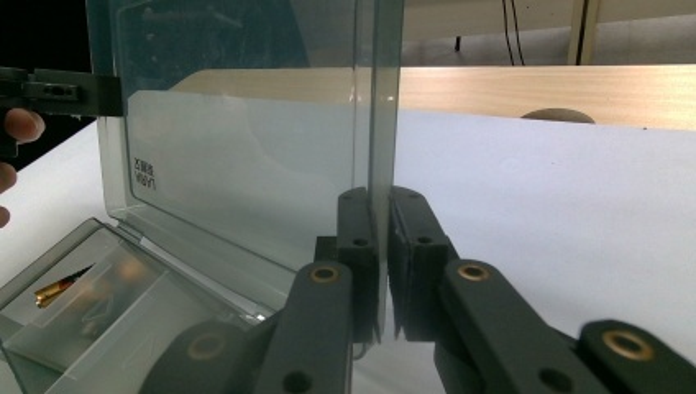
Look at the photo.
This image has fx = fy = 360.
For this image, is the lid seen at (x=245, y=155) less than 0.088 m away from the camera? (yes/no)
no
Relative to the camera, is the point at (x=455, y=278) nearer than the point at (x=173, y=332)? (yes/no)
yes
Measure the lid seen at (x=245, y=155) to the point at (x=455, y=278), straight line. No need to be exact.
about 0.12 m
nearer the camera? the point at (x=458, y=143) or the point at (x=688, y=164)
the point at (x=688, y=164)
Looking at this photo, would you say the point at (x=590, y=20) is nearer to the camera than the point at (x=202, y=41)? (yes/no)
no
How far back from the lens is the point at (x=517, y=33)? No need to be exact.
about 1.25 m
